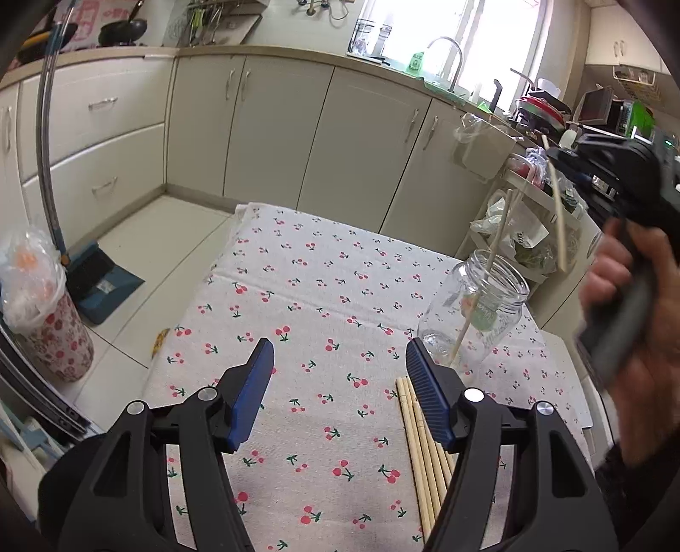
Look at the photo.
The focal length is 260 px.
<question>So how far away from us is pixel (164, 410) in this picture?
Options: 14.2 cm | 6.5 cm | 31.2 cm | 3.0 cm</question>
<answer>6.5 cm</answer>
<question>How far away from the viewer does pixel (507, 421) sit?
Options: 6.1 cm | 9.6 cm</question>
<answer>6.1 cm</answer>
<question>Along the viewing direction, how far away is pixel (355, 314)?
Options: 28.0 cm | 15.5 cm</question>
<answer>28.0 cm</answer>
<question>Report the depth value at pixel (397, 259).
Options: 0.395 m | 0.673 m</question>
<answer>0.395 m</answer>
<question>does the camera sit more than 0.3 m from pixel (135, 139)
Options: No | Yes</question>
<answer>Yes</answer>
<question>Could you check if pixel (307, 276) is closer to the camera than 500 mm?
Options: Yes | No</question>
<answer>Yes</answer>
